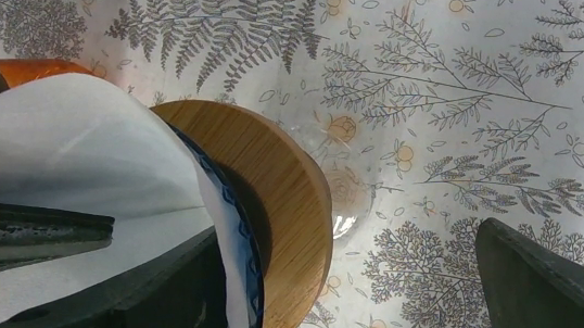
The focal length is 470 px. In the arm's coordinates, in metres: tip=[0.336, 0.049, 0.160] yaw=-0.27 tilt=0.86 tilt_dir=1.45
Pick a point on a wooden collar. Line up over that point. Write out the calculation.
Wooden collar: pixel (282, 219)
Where the gripper would land: (404, 191)
Offset right in the picture ≈ -0.029 m
Offset up in the picture ≈ 0.000 m
Picture right, in the arm's axes = (cos(yaw), sin(yaw)) = (cos(-0.27), sin(-0.27)) = (0.964, -0.267)
Picture up, in the arm's axes = (-sin(yaw), cos(yaw)) = (0.267, 0.964)
Move = offset right * picture right + offset up * picture up = -0.029 * (0.964, -0.267) + 0.000 * (0.267, 0.964) = (-0.028, 0.008) m
Goal = tip + move = (0.336, 0.049) + (-0.028, 0.008) = (0.308, 0.057) m
Distance to move = sqrt((-0.028)^2 + 0.008^2) = 0.029 m
Lined up before the move (within 0.02 m)? 0.029 >= 0.02, so no
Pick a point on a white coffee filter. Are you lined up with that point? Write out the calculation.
White coffee filter: pixel (60, 150)
Where the gripper would land: (404, 191)
Offset right in the picture ≈ -0.066 m
Offset up in the picture ≈ 0.024 m
Picture right, in the arm's axes = (cos(yaw), sin(yaw)) = (cos(-0.27), sin(-0.27)) = (0.964, -0.267)
Picture up, in the arm's axes = (-sin(yaw), cos(yaw)) = (0.267, 0.964)
Move = offset right * picture right + offset up * picture up = -0.066 * (0.964, -0.267) + 0.024 * (0.267, 0.964) = (-0.057, 0.041) m
Goal = tip + move = (0.336, 0.049) + (-0.057, 0.041) = (0.279, 0.090) m
Distance to move = sqrt((-0.057)^2 + 0.041^2) = 0.070 m
Lined up (within 0.02 m)? 0.070 >= 0.02, so no
